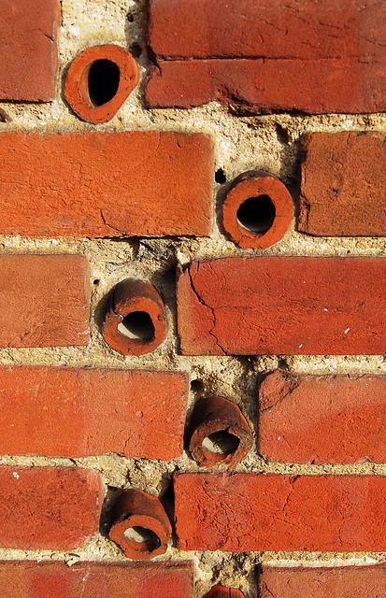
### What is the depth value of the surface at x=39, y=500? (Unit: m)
Its depth is about 0.40m.

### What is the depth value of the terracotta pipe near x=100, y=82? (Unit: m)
Its depth is about 0.38m.

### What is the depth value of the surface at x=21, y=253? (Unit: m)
Its depth is about 0.38m.

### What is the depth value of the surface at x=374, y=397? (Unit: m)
Its depth is about 0.38m.

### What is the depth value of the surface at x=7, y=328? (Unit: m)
Its depth is about 0.38m.

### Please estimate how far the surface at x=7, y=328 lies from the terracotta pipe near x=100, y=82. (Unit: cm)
Somewhere around 18cm.

